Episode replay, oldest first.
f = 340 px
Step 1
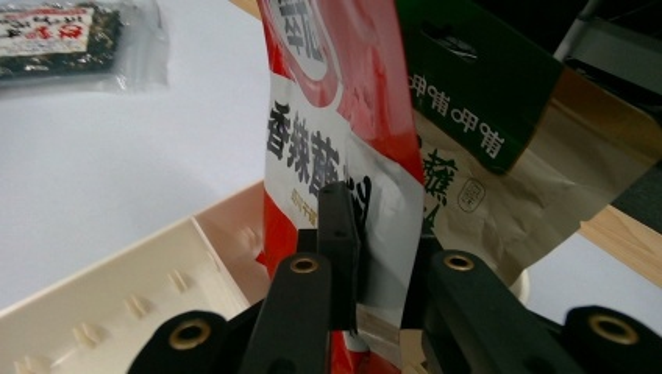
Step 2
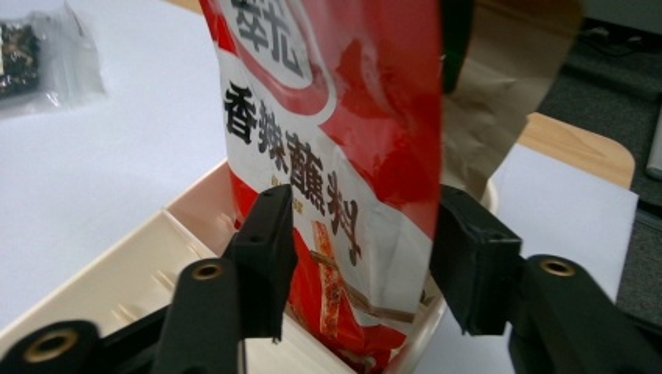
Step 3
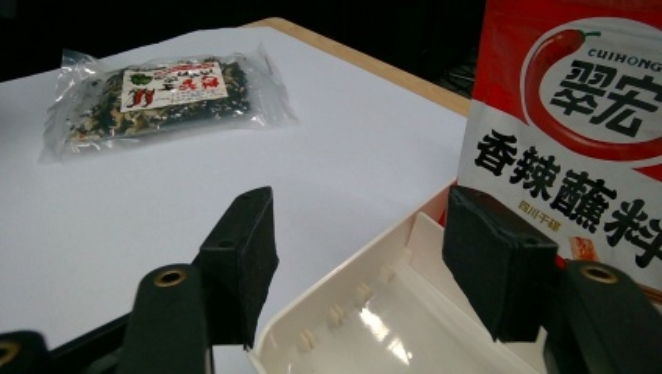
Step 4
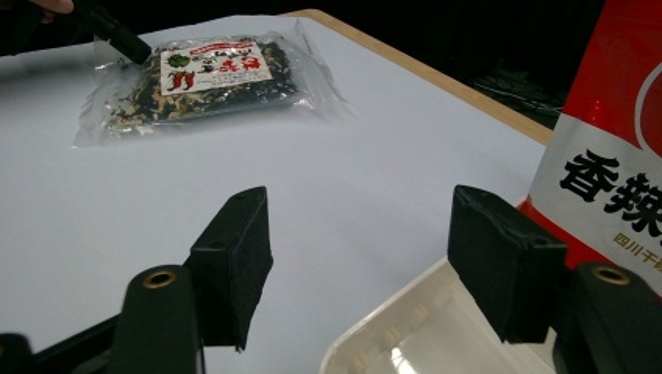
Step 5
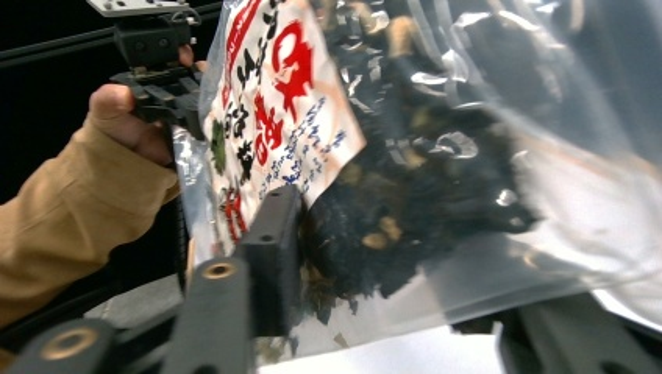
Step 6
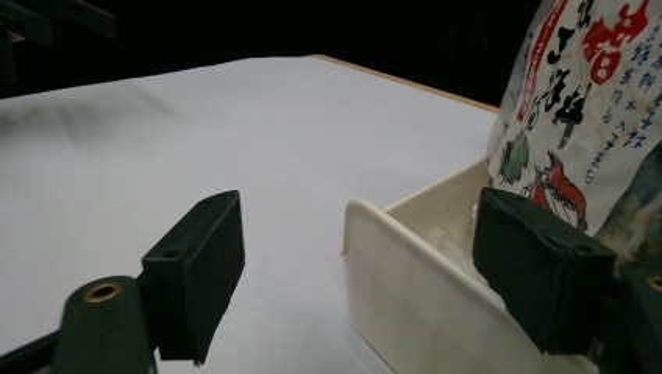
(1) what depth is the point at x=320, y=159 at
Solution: 330 millimetres
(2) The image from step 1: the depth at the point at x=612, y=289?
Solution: 232 millimetres
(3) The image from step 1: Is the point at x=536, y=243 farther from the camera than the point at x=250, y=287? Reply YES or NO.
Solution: NO
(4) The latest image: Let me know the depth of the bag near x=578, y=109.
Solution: 126 millimetres
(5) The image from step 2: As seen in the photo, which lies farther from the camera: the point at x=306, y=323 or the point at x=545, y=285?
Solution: the point at x=306, y=323
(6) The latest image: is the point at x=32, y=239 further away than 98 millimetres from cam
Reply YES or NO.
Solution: YES
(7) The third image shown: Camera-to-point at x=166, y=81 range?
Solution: 428 millimetres
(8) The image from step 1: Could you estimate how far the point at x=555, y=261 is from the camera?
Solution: 244 millimetres
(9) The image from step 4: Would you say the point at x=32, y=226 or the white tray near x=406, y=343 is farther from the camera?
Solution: the point at x=32, y=226
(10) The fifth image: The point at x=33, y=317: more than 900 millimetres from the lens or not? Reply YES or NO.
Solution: NO
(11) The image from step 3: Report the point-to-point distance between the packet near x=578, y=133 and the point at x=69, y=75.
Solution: 553 millimetres
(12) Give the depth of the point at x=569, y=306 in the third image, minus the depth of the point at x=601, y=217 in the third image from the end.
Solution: -125 millimetres
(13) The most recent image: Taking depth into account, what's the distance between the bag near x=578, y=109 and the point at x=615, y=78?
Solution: 16 millimetres
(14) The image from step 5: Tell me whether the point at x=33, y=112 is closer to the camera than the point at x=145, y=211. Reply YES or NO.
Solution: NO
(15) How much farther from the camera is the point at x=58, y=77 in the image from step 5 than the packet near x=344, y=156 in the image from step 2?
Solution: 794 millimetres
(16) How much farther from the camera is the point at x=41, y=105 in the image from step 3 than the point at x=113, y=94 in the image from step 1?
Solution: 95 millimetres
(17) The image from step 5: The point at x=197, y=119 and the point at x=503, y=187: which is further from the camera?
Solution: the point at x=197, y=119
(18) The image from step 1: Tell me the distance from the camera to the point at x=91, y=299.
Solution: 172 millimetres
